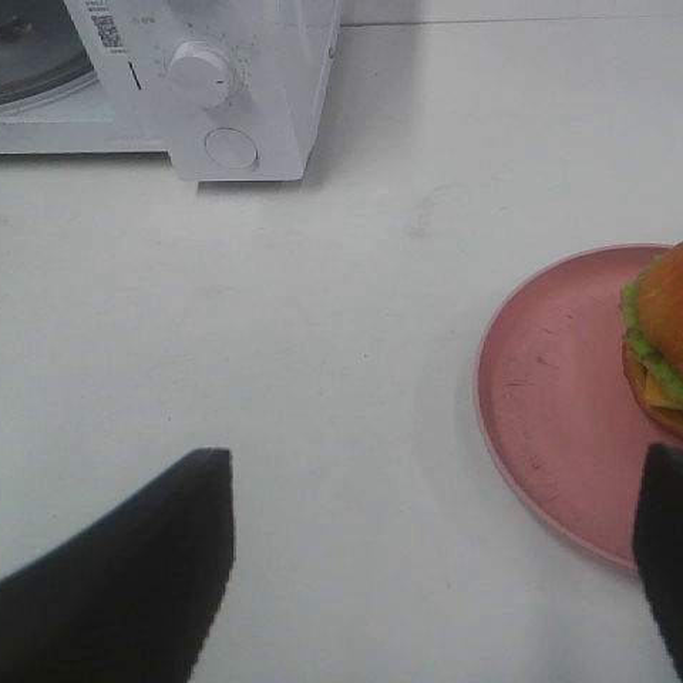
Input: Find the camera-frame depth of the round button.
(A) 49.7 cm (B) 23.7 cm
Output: A
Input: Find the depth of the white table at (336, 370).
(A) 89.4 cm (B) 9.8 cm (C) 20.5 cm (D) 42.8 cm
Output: D
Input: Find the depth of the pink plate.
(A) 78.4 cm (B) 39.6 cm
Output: B
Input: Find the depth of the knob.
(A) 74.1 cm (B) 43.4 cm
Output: B
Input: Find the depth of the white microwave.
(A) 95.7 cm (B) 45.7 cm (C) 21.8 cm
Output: B
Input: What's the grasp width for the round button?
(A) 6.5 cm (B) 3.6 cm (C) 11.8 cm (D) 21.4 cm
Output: B
